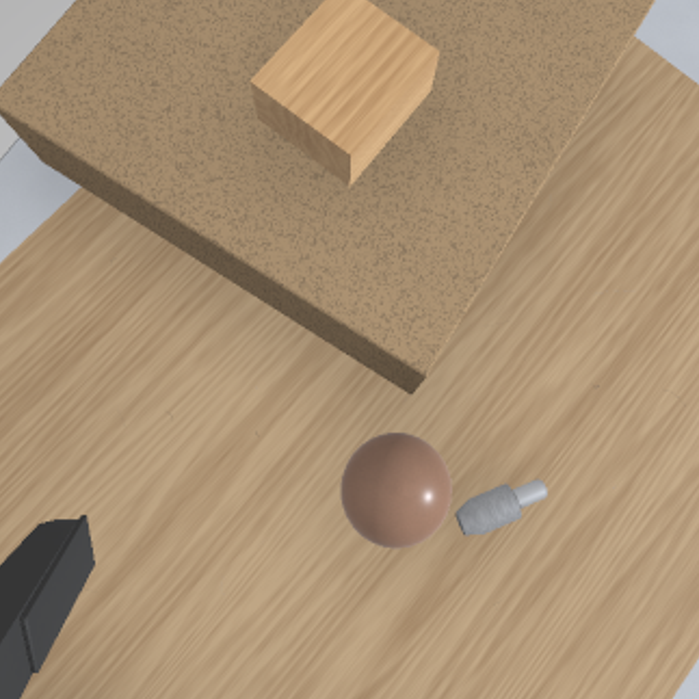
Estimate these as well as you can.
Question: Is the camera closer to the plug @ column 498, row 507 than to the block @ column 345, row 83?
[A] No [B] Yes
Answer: [A]

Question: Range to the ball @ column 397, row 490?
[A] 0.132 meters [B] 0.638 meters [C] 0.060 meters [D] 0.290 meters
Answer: [D]

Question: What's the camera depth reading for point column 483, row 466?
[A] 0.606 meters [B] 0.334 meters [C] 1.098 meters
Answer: [B]

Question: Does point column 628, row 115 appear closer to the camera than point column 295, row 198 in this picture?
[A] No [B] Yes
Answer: [A]

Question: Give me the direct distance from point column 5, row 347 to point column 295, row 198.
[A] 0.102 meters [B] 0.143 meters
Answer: [B]

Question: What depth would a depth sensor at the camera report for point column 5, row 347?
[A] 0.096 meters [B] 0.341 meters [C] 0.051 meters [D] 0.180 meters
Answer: [B]

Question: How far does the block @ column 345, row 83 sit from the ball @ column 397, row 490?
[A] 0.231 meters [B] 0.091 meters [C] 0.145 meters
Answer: [C]

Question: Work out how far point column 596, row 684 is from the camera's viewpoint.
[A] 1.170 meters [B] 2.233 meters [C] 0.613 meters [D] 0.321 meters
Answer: [D]

